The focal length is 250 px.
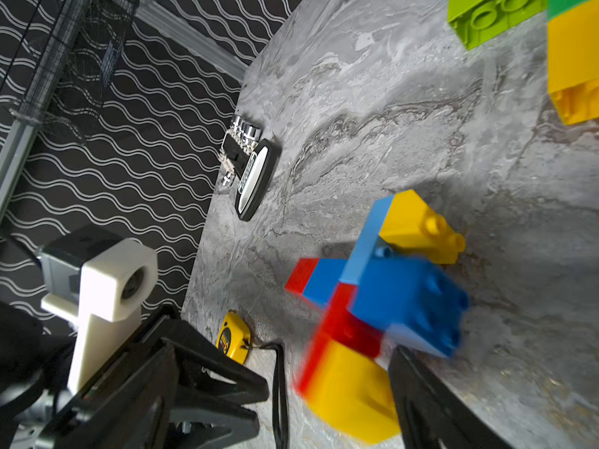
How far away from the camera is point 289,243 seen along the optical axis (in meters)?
0.311

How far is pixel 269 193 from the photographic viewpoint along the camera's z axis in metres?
0.386

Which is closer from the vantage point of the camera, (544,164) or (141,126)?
(544,164)

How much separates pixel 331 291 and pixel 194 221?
0.600 meters

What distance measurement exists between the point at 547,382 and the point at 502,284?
1.67 inches

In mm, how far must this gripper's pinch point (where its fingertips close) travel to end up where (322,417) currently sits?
50

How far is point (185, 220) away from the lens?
2.195 feet

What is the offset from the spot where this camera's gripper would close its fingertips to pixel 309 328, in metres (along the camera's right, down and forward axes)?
(0.014, 0.045, 0.152)

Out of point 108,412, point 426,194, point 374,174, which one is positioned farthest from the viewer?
point 374,174

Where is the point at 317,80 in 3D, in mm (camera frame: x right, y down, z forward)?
(25, -193, 361)

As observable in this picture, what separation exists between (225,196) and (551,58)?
0.522 m

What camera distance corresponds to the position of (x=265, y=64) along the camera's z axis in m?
0.573

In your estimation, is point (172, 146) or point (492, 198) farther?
point (172, 146)

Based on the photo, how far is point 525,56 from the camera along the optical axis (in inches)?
6.39

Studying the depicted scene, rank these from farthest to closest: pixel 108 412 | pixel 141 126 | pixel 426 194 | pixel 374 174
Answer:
1. pixel 141 126
2. pixel 374 174
3. pixel 426 194
4. pixel 108 412

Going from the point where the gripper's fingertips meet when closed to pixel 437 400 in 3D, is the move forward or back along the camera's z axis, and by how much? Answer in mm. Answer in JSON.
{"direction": "back", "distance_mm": 24}

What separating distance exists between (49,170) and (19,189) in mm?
62

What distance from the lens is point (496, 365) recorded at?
0.451 ft

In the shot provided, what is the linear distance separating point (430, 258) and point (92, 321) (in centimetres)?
19.0

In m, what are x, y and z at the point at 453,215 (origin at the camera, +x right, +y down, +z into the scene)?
(0.100, -0.006, 0.172)

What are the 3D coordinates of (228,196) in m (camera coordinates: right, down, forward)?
(-0.158, -0.057, 0.542)

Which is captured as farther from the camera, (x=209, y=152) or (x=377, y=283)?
(x=209, y=152)

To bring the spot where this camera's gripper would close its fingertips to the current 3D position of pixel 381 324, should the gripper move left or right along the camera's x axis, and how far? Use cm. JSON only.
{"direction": "right", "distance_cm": 4.6}

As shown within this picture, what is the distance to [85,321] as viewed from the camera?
125 millimetres

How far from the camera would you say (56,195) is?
1.693 feet

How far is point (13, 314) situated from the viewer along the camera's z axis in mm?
160

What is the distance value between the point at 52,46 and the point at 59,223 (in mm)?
347
